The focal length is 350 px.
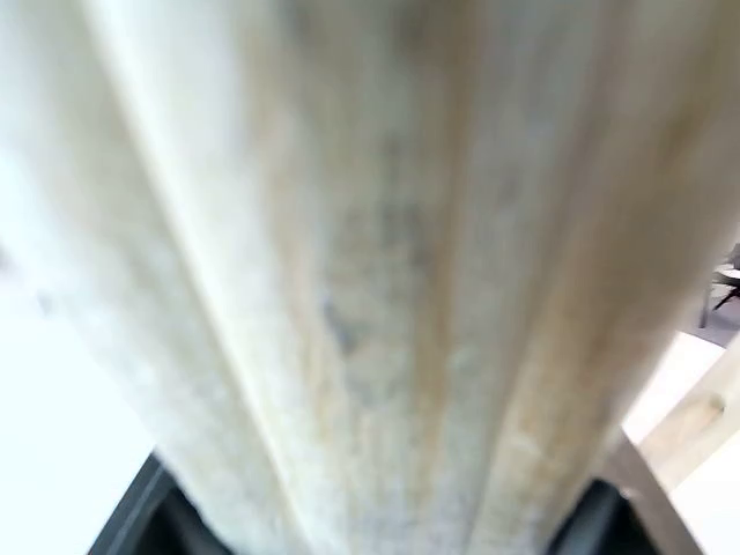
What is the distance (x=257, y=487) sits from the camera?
0.053 m

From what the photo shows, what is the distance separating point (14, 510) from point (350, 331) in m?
0.383

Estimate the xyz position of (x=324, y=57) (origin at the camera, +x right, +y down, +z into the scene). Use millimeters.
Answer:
(-7, -31, 44)

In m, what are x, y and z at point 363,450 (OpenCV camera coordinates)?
(-0.002, 0.021, 0.049)

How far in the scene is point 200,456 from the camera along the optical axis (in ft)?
0.162

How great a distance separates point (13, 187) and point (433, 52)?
7.4cm

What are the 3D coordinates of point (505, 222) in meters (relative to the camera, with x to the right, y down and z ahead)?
(0.016, -0.010, 0.044)

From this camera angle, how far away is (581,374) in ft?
0.152

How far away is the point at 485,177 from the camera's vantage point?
0.044 m

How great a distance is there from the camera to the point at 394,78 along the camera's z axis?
1.71 inches

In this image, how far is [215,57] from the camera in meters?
0.046

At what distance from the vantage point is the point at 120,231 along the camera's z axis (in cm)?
5.0

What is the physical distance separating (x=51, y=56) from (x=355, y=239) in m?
0.057

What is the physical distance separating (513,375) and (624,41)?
0.141ft

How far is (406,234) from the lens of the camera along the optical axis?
0.147 feet

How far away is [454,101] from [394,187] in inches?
0.49

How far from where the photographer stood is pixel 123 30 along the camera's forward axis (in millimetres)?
48

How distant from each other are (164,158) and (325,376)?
0.037m
